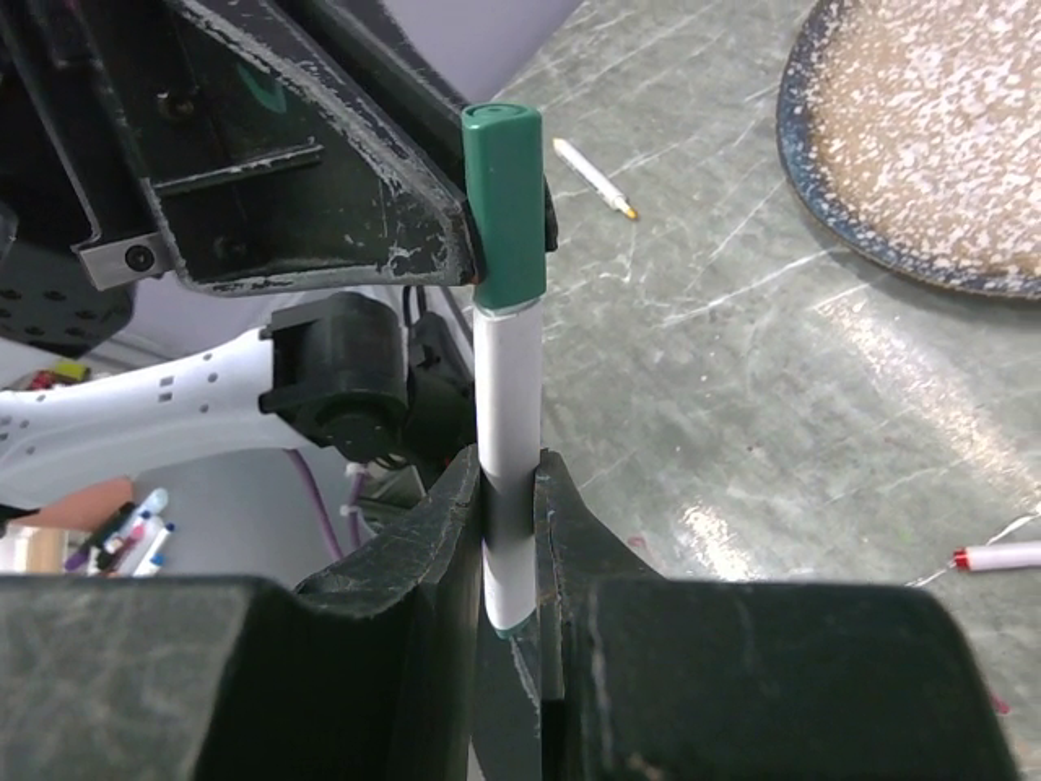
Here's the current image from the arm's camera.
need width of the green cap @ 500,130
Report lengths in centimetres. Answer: ~1.1 centimetres
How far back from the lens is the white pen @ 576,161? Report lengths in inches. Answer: ~19.1 inches
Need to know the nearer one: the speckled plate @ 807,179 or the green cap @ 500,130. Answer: The green cap
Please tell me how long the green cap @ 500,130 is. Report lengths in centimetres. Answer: ~3.2 centimetres
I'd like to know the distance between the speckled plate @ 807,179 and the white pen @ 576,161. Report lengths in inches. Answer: ~7.2 inches
